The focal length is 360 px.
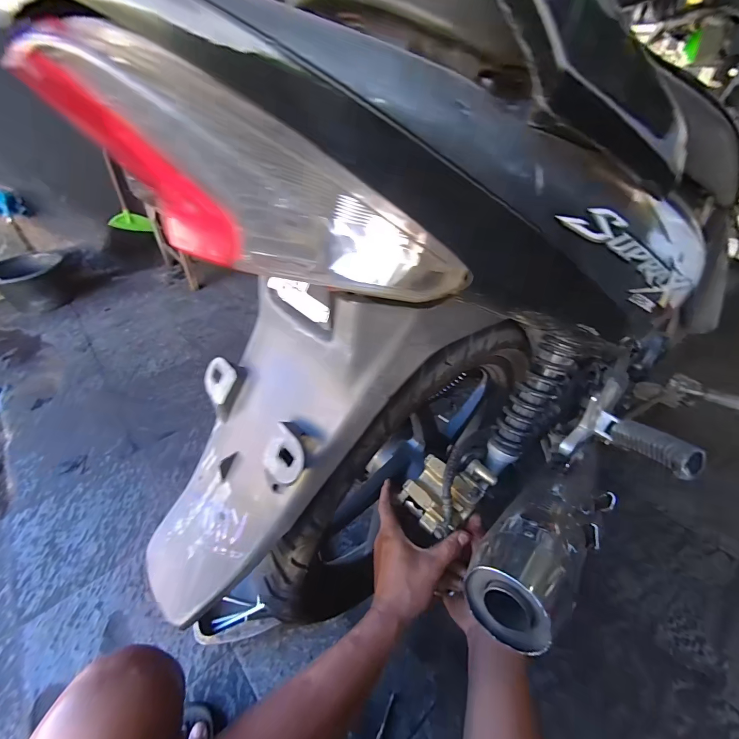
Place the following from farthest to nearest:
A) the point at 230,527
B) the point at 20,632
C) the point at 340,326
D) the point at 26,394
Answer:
the point at 26,394
the point at 20,632
the point at 230,527
the point at 340,326

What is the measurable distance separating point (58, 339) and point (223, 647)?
130.6cm

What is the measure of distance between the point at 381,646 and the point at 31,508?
0.938 metres

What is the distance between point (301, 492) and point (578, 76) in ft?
0.901

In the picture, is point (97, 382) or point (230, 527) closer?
point (230, 527)

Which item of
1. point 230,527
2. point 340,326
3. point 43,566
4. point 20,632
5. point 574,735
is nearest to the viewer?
point 340,326

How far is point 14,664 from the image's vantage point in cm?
63.0

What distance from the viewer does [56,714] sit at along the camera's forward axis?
0.270m

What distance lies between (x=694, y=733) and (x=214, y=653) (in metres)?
0.790

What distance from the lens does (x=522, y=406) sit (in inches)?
17.62

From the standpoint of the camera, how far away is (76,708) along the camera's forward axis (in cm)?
26.8

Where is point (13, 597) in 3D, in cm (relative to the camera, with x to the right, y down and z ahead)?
(-70.5, 45.1, 70.4)

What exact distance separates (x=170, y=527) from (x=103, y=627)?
0.582 m

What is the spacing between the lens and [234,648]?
64.7cm

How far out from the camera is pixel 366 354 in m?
0.234

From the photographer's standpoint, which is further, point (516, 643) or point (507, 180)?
point (516, 643)

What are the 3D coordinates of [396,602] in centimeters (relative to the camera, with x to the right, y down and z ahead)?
(2.9, 25.3, 38.6)

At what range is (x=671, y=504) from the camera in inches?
33.22

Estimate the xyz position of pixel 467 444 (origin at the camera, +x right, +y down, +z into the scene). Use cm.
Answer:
(12.4, 9.5, 45.1)

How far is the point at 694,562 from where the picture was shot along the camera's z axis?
2.434ft

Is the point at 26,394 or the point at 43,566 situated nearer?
the point at 43,566

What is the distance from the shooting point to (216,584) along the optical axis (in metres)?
0.284

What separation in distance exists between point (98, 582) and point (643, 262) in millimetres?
1019
